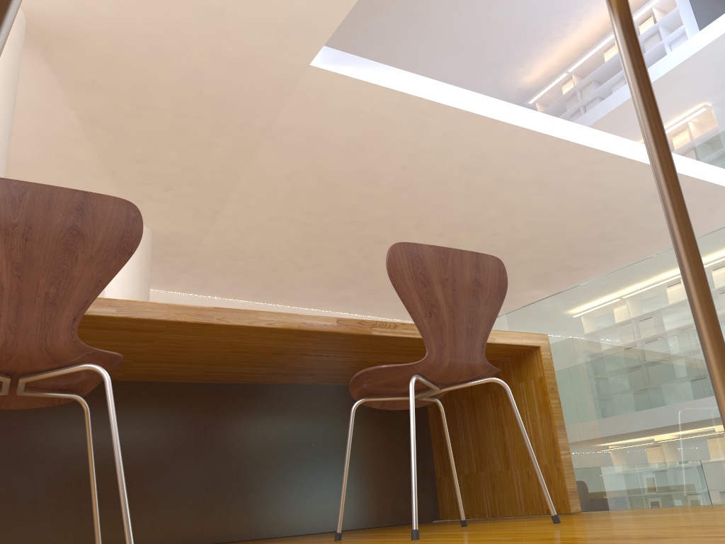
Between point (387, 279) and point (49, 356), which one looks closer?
point (49, 356)

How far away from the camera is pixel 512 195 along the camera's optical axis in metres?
6.40

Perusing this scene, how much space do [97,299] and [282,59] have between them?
3.38 metres

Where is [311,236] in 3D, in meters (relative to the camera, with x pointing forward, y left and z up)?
(7.06, 0.58, 0.39)

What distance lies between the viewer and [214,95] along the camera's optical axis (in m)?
4.79

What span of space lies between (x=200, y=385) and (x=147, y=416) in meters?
0.21

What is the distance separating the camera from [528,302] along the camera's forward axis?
9.30m

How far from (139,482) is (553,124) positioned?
15.2 feet

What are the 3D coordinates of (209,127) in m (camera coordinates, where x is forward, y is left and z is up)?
(5.13, 1.25, 1.18)

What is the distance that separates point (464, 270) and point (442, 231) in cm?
555

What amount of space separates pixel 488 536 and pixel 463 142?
466 centimetres

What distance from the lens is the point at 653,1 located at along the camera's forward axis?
9.27m

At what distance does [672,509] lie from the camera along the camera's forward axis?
1.73m

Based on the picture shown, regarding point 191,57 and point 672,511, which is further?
point 191,57

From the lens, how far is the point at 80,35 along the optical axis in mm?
4083

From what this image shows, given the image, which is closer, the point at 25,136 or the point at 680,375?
the point at 680,375

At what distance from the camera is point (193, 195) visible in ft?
19.9

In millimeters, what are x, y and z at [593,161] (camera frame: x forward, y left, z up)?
(5826, -2145, 1028)

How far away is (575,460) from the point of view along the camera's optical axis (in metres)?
2.19

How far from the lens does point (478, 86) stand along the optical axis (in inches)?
448

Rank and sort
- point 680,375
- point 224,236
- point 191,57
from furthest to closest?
point 224,236 → point 191,57 → point 680,375

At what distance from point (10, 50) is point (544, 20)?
8403 millimetres

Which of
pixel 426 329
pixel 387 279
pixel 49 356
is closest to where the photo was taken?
pixel 49 356
